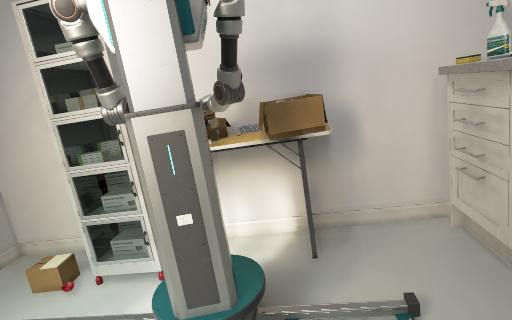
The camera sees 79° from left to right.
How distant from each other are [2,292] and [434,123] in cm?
278.3

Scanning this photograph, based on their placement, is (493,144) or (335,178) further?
(335,178)

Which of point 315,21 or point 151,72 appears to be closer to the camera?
point 151,72

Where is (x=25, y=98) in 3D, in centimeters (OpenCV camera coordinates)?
(-155.7, -41.6, 212.0)

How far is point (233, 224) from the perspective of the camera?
2.132 m

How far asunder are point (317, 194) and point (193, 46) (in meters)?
1.290

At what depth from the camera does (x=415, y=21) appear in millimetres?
1722

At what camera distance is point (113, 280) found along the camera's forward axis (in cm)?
184.1

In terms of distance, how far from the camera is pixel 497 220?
1.365 meters

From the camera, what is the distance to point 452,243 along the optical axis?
165.6 cm

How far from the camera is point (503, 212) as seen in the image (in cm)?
130.1

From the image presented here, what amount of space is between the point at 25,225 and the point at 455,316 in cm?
275.5

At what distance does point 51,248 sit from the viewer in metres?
2.365

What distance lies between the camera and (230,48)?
1.144 meters

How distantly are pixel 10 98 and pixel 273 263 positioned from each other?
6.772 ft

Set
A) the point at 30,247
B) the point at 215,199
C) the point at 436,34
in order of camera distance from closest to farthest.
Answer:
the point at 215,199 → the point at 436,34 → the point at 30,247

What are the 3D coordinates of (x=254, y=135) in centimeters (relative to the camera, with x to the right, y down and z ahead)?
(-0.8, -13.8, 176.6)

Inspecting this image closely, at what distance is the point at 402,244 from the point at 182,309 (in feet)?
4.117

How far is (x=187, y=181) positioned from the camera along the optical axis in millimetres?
945

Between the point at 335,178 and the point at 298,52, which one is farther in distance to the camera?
the point at 335,178

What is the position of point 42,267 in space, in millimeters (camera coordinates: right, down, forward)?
(-1233, 621, 1812)

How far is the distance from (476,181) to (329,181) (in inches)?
30.21

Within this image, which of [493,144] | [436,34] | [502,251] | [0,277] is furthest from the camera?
[0,277]
